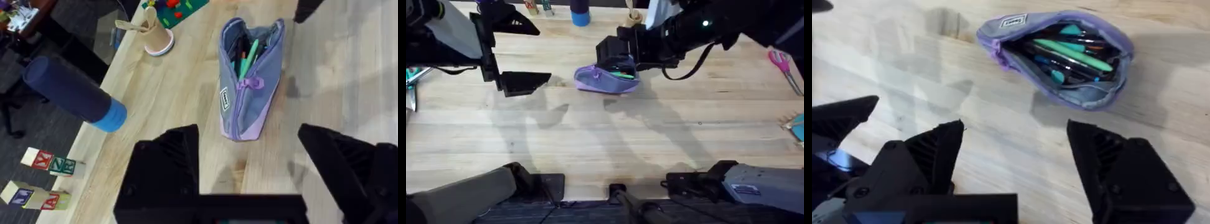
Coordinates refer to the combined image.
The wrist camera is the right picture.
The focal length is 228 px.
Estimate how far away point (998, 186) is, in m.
0.442
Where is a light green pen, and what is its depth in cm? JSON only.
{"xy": [1073, 55], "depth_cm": 30.7}
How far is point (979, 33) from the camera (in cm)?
31.8
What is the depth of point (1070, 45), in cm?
30.9
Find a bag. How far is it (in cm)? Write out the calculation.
Pixel: (1057, 56)
Edge pixels: (1005, 15), (1123, 86)
Span in the image = sqrt((1123 - 1005)^2 + (86 - 15)^2) = 138 px
Real span: about 19.1 cm
Distance = focal length * real span / span in the image = 228 * 19.1 / 138 = 31.6 cm
